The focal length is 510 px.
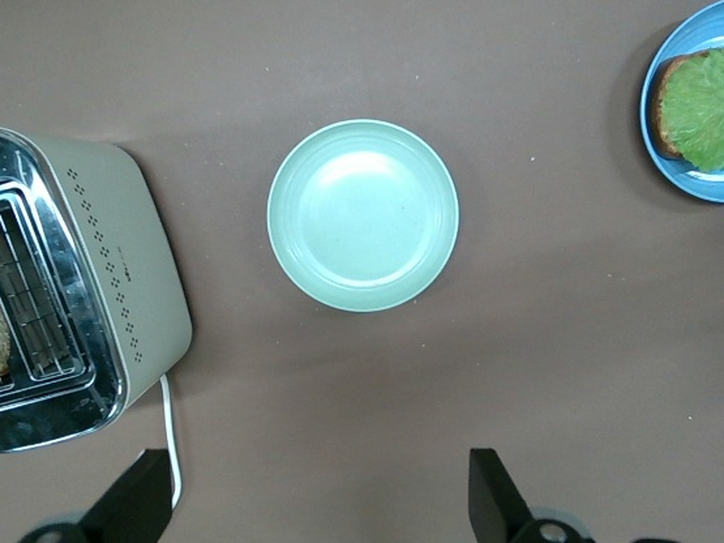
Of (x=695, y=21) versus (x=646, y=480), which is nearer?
(x=695, y=21)

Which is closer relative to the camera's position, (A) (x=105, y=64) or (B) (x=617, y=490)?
(A) (x=105, y=64)

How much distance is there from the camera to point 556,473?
60.0cm

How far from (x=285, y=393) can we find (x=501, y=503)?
0.49 m

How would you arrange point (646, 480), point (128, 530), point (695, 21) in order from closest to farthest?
point (128, 530)
point (695, 21)
point (646, 480)

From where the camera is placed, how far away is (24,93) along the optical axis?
52.5 cm

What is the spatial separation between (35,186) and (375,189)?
307 mm

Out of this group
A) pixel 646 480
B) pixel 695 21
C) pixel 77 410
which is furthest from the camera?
pixel 646 480

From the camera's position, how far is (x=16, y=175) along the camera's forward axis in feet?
1.18

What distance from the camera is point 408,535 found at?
0.62 m

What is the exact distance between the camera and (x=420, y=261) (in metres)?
0.54

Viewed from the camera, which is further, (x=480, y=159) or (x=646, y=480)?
(x=646, y=480)

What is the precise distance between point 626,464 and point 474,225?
340mm

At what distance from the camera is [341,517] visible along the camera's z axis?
0.61m

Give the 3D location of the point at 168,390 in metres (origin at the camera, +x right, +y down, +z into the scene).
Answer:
(-0.223, 0.138, 0.580)

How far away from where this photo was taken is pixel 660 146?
516 millimetres

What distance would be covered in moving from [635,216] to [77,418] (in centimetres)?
57.1

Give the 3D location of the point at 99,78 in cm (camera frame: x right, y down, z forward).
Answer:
(-27.6, -20.3, 52.3)

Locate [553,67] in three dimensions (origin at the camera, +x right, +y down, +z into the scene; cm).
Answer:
(19.8, -21.1, 52.0)

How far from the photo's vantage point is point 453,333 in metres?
0.57

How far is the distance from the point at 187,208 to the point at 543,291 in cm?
40.2

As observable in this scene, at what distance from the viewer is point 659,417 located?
587mm

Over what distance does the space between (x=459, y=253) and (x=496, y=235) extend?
44mm
